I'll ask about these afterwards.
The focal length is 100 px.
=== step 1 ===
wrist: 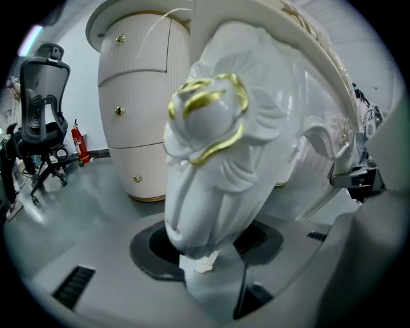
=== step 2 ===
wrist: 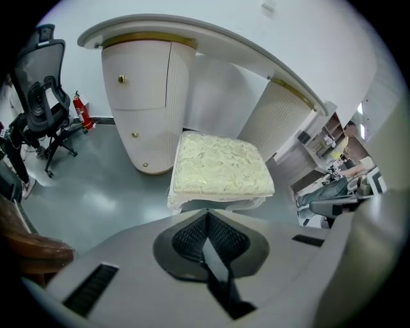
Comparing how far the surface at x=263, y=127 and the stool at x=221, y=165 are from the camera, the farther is the surface at x=263, y=127.
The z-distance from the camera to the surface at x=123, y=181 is 549 millimetres.
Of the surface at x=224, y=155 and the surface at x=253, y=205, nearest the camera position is the surface at x=224, y=155.
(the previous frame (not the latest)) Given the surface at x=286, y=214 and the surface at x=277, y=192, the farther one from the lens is the surface at x=277, y=192.
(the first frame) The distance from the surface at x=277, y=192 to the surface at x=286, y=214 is 119 millimetres.
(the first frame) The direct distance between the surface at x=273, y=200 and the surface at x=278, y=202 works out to 27 millimetres.
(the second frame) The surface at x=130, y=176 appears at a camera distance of 586 millimetres.
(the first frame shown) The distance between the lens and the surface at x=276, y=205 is 354 millimetres.
